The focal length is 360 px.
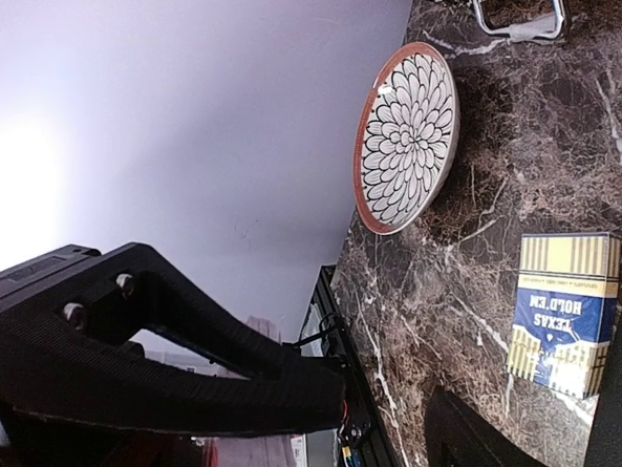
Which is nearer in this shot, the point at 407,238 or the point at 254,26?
the point at 407,238

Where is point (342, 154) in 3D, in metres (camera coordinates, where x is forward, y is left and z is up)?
(0.539, -0.048, 0.120)

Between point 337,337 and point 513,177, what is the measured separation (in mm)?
348

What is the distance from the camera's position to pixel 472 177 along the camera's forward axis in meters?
0.29

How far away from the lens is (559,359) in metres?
0.16

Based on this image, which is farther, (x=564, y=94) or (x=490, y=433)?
(x=564, y=94)

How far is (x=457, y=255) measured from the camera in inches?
11.71

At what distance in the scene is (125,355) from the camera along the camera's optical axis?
0.06m

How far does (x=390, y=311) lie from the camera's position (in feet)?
1.30

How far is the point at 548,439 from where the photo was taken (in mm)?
170

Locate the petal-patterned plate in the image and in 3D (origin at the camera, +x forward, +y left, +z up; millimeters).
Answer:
(406, 135), at (385, -108, 109)

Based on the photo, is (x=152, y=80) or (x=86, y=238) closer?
(x=152, y=80)

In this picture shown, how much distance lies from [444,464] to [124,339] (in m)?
0.10

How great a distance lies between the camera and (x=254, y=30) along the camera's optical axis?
428 millimetres

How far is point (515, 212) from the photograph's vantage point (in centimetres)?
23.6

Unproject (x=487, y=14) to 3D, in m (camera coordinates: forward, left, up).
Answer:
(0.249, -0.156, 0.191)

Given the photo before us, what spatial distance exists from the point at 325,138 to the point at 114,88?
0.32 m

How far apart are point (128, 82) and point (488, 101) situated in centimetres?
44.2
